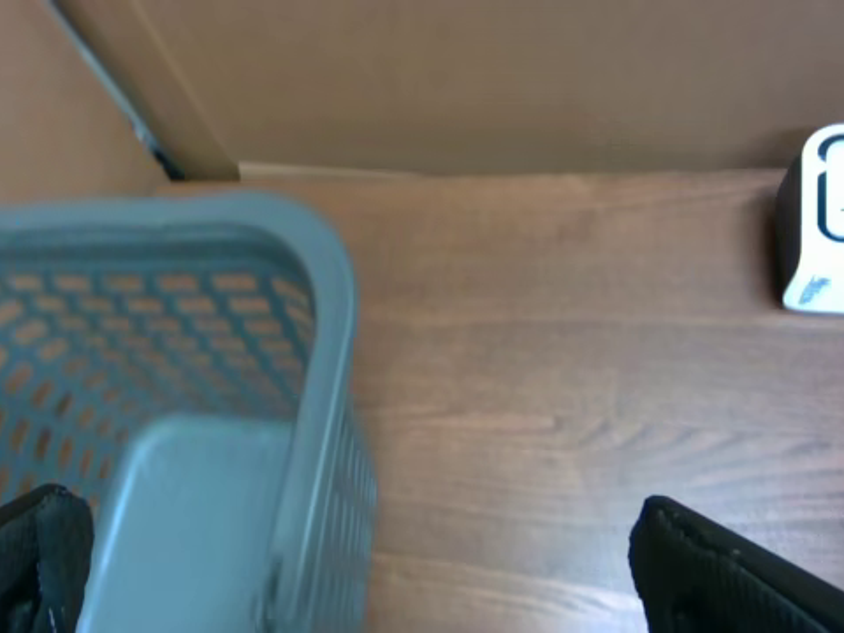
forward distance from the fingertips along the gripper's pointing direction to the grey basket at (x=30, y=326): 10 in
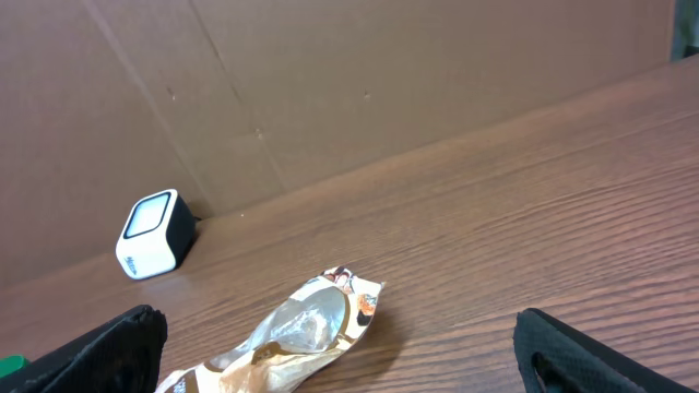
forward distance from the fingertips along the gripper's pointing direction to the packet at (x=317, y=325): 5 in
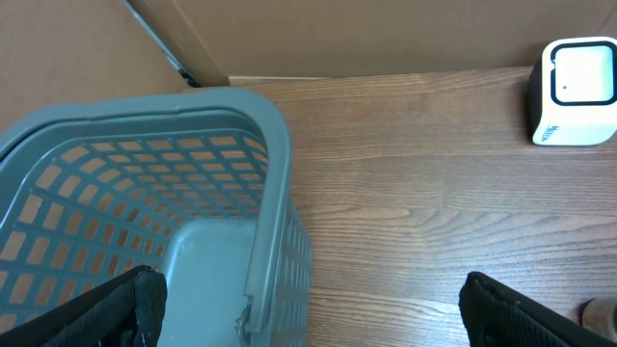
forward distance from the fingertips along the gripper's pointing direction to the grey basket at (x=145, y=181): 11 in
